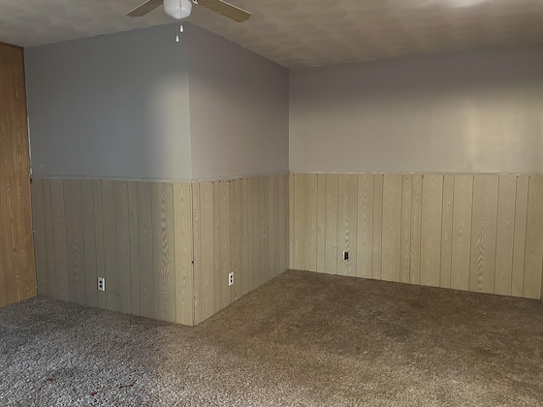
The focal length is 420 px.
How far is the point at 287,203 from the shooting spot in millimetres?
4656

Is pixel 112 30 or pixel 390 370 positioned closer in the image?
pixel 390 370

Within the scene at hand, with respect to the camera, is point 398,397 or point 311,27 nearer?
point 398,397

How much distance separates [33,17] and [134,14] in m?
1.08

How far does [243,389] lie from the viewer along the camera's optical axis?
7.49 ft

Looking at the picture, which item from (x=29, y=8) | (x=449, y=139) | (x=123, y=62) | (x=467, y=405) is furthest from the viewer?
(x=449, y=139)

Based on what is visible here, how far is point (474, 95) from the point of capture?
3810mm

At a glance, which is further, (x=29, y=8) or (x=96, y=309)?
(x=96, y=309)

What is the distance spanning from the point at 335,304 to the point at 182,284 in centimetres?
133

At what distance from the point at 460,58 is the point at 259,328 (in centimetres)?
298

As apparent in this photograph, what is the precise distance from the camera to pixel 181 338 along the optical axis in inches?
115

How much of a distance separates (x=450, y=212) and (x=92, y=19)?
3409mm

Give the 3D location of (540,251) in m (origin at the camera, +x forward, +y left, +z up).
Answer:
(3.67, -2.36, -0.42)

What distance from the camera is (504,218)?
3756mm

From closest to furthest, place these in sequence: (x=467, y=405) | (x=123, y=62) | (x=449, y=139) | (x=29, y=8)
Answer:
(x=467, y=405)
(x=29, y=8)
(x=123, y=62)
(x=449, y=139)

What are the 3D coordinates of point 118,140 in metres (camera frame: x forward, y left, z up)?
(3.31, 1.21, 0.49)

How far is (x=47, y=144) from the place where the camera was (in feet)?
12.0

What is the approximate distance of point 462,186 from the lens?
3.89 m

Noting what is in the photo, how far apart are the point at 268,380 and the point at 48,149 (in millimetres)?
2761

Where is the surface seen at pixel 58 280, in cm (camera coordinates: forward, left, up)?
(376, 191, -69)

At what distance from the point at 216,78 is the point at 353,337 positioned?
2219 millimetres

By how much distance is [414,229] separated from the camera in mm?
4122

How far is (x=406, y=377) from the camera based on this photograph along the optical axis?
94.6 inches
